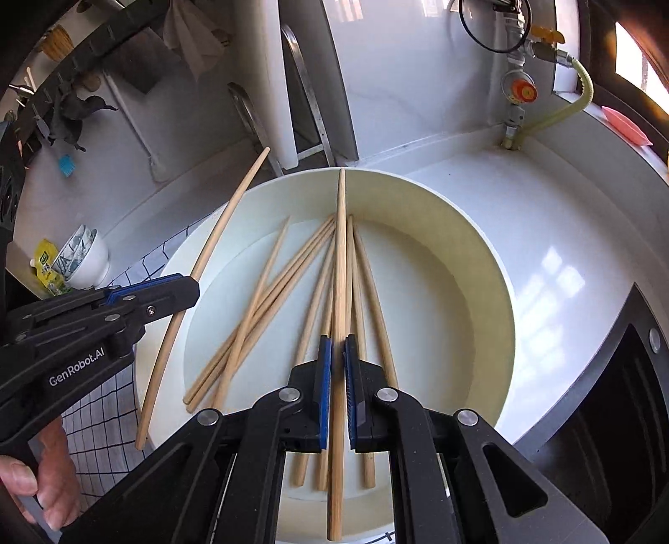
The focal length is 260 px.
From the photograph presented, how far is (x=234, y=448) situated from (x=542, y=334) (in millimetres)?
255

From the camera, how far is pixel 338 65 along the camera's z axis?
0.190 metres

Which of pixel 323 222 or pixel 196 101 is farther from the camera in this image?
pixel 196 101

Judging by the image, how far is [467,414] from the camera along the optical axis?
6.6 centimetres

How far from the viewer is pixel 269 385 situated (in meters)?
0.188

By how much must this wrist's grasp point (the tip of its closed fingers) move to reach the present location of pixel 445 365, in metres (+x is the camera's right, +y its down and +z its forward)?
(0.080, 0.022, 0.041)

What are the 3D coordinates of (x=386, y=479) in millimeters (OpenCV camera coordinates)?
(34, 131, 134)

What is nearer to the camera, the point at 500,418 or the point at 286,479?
the point at 500,418

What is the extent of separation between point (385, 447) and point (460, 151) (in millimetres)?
405

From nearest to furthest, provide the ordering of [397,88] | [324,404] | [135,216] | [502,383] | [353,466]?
[324,404]
[502,383]
[353,466]
[397,88]
[135,216]

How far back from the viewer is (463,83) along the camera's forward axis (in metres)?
0.243

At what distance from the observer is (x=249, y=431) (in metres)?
0.062

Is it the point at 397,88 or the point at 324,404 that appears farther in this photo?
the point at 397,88

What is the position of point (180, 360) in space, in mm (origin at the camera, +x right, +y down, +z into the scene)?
(-152, 74, 211)

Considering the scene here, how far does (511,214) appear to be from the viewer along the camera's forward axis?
25.7cm

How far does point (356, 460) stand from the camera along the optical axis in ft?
0.481

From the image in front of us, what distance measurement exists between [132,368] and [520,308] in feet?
1.513

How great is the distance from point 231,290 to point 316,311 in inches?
3.82

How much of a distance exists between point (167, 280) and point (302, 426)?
0.108 meters

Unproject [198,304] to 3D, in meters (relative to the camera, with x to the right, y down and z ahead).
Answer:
(-0.146, 0.021, 0.246)

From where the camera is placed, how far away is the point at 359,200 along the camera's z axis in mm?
241

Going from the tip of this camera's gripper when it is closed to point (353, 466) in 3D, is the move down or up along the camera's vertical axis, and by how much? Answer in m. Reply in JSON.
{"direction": "down", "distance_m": 0.088}

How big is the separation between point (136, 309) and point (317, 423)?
92mm

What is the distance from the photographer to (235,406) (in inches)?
7.21

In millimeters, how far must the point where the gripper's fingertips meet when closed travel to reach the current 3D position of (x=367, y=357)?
62

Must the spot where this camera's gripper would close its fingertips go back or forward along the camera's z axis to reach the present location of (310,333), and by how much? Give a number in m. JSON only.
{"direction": "forward", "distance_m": 0.075}

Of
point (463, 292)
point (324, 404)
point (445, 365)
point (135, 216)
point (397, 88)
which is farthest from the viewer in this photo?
point (135, 216)
